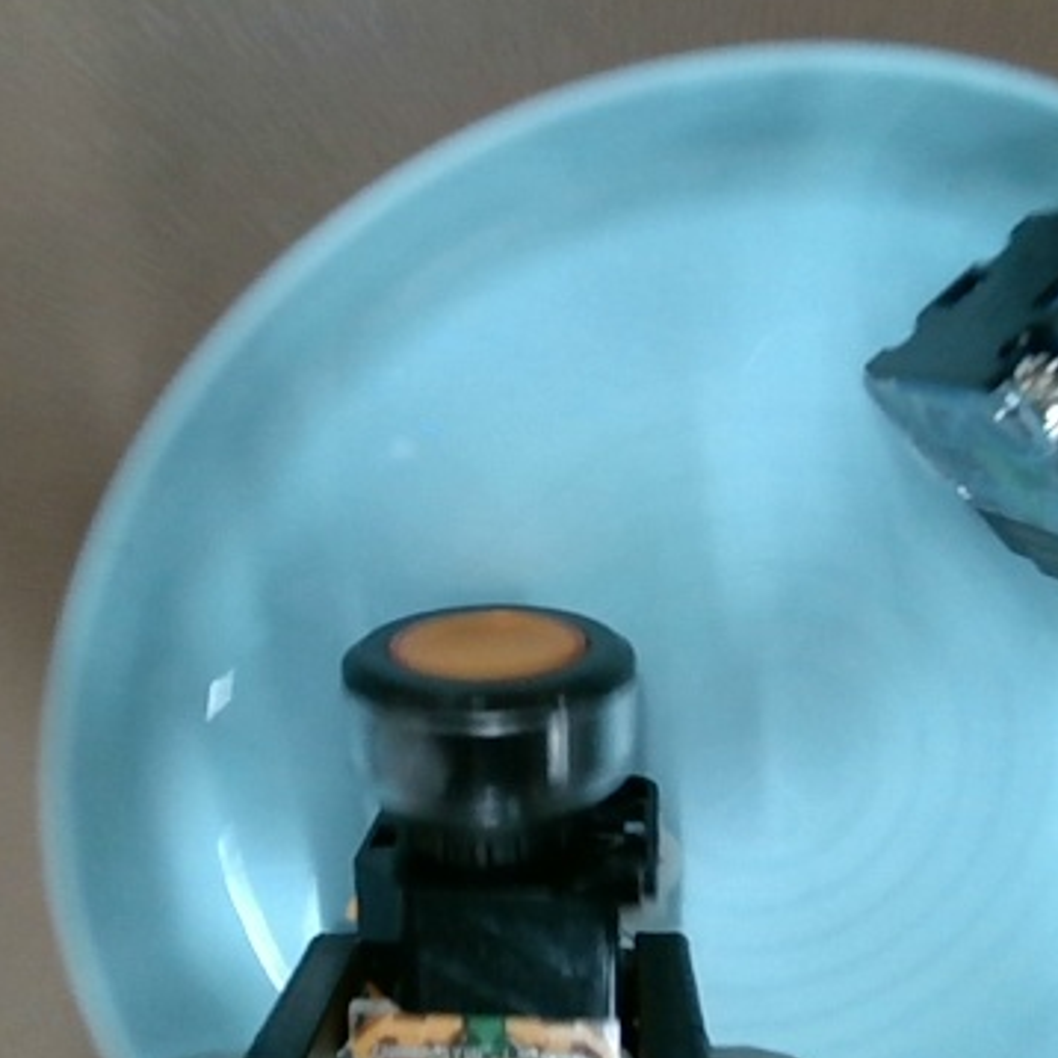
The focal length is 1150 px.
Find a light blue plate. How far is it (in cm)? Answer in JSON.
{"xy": [557, 373], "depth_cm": 14.7}
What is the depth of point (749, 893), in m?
0.17
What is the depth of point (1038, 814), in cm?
17.3
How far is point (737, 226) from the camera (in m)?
0.14
